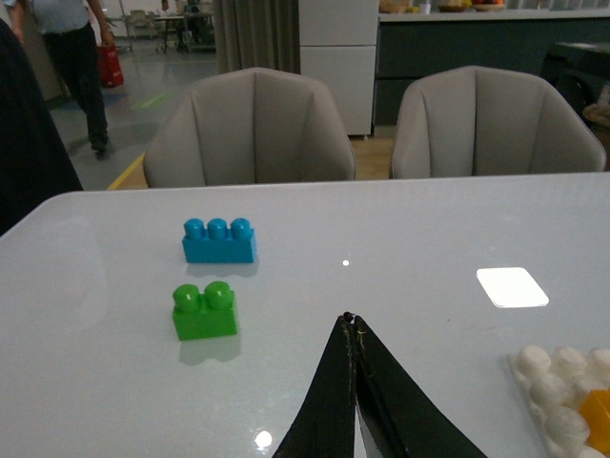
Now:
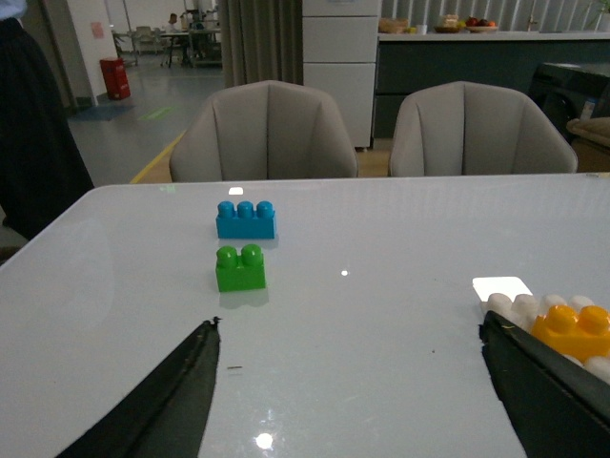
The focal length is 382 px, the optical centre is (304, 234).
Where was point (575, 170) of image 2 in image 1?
[603, 166]
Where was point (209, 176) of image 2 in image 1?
[188, 176]
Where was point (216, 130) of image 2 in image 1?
[197, 125]
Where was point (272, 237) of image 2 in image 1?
[250, 260]
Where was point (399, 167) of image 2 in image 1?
[402, 164]
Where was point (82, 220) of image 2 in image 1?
[32, 238]
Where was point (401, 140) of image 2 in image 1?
[405, 134]
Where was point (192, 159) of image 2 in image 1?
[168, 159]
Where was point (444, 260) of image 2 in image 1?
[458, 290]
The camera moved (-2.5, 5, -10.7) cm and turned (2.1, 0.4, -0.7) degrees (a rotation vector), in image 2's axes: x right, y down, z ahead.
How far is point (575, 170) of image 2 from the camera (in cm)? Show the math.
Same point in image 1: (603, 166)
Lens distortion: small
With the camera's turn undone = (603, 166) rotated by (-2.1, -0.4, 0.7) degrees = (598, 184)
Parallax in x = 598 - 575 = 23 px
Pixels from centre = 598 - 304 = 294 px
Depth = (focal length * move right - pixels from centre * move ahead) / parallax = (382 * (-2.5) - 294 * (-10.7)) / 23 = (-955 - (-3145.8)) / 23 = 2190.8 / 23 = 95.3 cm
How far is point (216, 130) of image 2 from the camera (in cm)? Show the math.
Same point in image 1: (197, 125)
Lens distortion: small
With the camera's turn undone = (197, 125) rotated by (-2.1, -0.4, 0.7) degrees = (196, 138)
Parallax in x = 196 - 216 = -20 px
Pixels from centre = 196 - 304 = -108 px
Depth = (focal length * move right - pixels from centre * move ahead) / parallax = (382 * (-2.5) - (-108) * (-10.7)) / (-20) = (-955 - 1155.6) / (-20) = -2110.6 / (-20) = 105.5 cm
